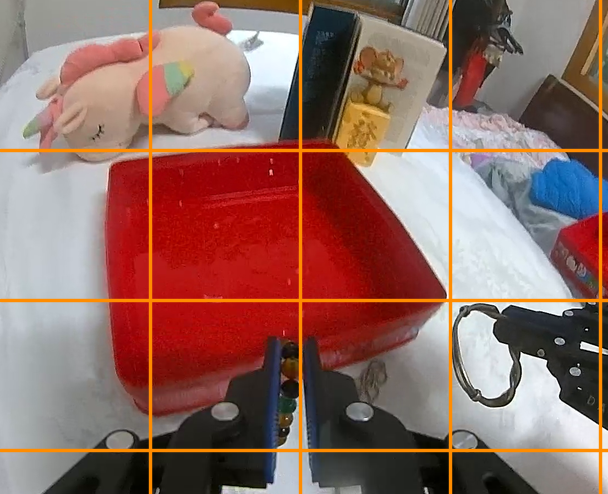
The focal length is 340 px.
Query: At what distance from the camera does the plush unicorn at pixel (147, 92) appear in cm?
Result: About 32.9 centimeters.
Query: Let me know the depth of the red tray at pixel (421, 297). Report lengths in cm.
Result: About 28.4 centimeters.
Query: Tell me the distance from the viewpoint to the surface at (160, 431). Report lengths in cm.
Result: About 20.1 centimeters.
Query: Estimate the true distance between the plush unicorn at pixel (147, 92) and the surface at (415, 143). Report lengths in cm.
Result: About 47.2 centimeters.
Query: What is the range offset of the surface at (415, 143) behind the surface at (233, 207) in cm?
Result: About 22.6 centimeters.
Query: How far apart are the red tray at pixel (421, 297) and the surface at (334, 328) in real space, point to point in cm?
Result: About 8.2 centimeters.
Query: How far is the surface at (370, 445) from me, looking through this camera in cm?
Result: About 6.6 centimeters.
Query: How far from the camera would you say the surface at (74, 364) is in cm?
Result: About 21.3 centimeters.
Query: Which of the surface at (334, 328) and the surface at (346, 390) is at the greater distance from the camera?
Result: The surface at (334, 328).
